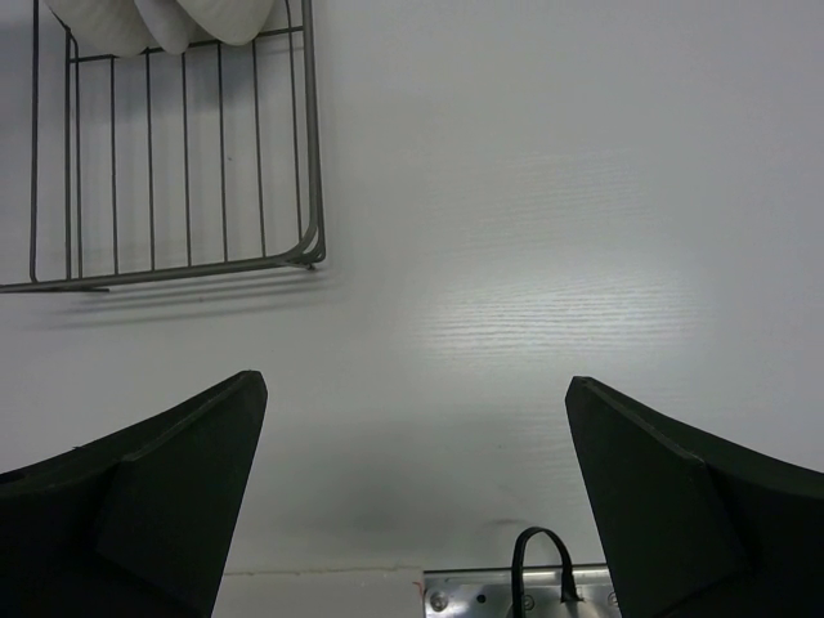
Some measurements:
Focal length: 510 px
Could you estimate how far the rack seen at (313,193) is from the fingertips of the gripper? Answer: About 262 mm straight-line.
